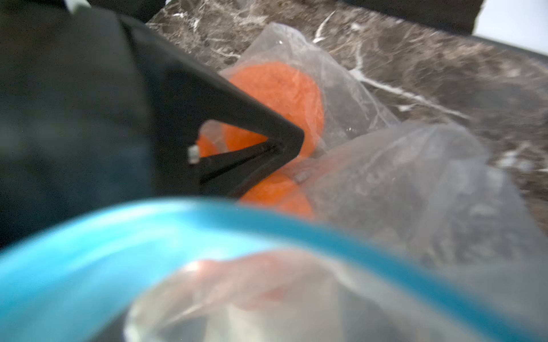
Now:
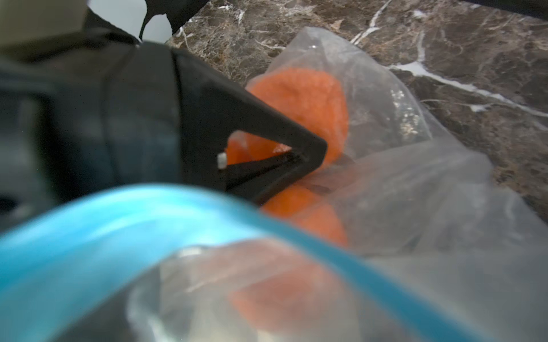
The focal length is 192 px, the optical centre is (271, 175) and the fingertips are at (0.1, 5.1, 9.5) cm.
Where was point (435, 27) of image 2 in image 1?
[369, 38]
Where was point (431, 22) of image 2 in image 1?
[366, 34]
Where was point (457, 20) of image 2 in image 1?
[385, 33]
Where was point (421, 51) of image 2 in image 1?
[358, 59]
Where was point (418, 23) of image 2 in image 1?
[355, 34]
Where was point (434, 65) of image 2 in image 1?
[370, 71]
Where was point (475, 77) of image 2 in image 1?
[401, 82]
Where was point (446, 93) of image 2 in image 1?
[380, 96]
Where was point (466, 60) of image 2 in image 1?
[394, 68]
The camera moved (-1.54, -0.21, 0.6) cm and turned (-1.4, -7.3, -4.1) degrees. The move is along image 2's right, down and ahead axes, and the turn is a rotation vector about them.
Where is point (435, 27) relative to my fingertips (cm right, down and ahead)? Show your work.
Same point in image 1: (369, 38)
Lens distortion: small, but non-square pixels can throw off triangulation
Depth by eye: about 18.4 cm
Right of the camera: about 15.8 cm
Down from the camera: about -13.3 cm
Offset = (right, down, depth) - fingertips = (15.8, -13.3, 18.4) - (0.1, 5.1, 9.5) = (15.7, -18.4, 8.9) cm
Between the fingers? no
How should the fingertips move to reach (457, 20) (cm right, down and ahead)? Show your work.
Same point in image 1: (385, 33)
Lens distortion: small, but non-square pixels can throw off triangulation
Depth by eye: about 17.9 cm
Right of the camera: about 17.4 cm
Down from the camera: about -13.6 cm
Offset = (right, down, depth) - fingertips = (17.4, -13.6, 17.9) - (0.1, 5.1, 9.5) = (17.3, -18.7, 8.4) cm
Between the fingers? no
